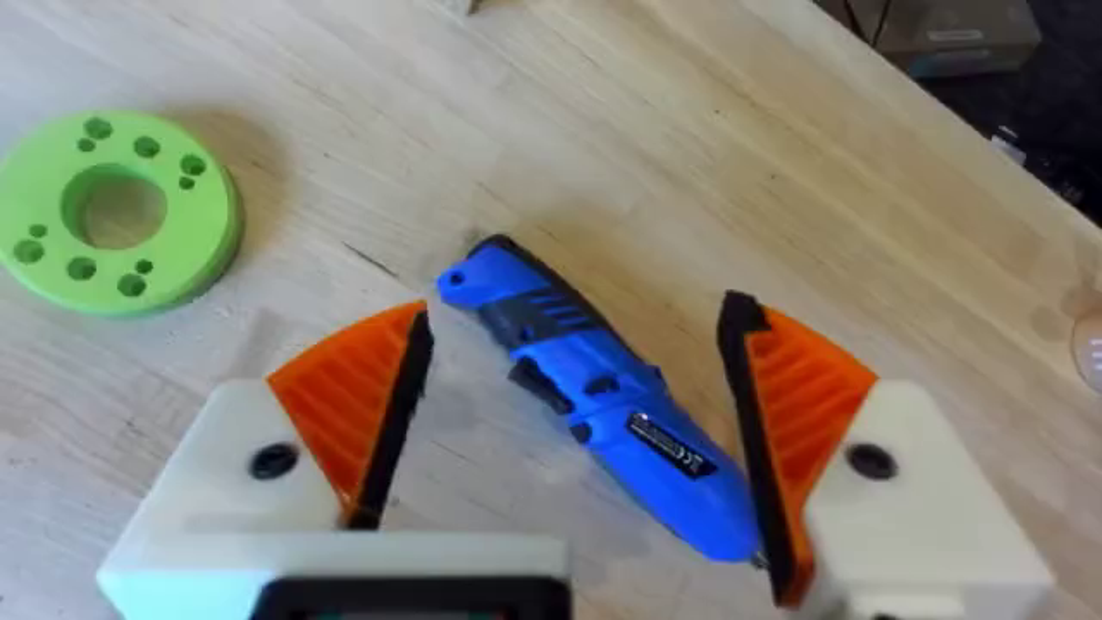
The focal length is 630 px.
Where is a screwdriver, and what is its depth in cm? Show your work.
Pixel: (594, 414)
Endpoints: (578, 440), (649, 365)
Apparent span = √((649 - 578)² + (440 - 365)²) = 103 px
Physical span ≈ 5.1 cm
Depth = focal length · physical span / apparent span = 630 · 5.1 / 103 = 31.2 cm
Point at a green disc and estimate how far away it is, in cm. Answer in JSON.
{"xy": [119, 212], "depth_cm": 28.8}
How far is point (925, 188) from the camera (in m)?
0.450
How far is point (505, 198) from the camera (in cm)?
35.1
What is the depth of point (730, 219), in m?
0.394
